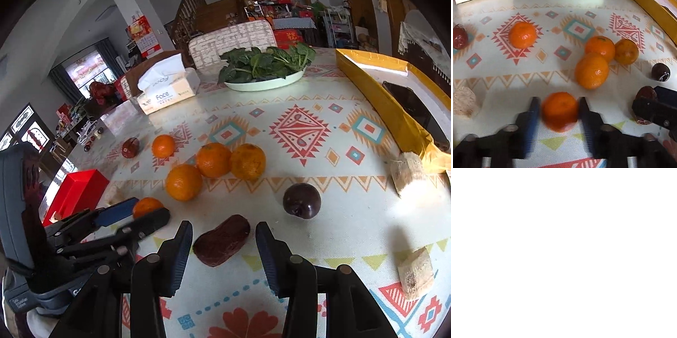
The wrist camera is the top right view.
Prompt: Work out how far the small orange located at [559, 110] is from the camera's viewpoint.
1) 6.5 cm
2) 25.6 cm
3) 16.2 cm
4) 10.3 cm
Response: 4

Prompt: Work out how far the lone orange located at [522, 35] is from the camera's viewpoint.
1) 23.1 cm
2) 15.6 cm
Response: 2

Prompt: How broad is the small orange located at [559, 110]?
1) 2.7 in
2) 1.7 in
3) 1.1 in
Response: 3

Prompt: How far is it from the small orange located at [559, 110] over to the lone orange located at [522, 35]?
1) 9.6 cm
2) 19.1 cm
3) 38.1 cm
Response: 1

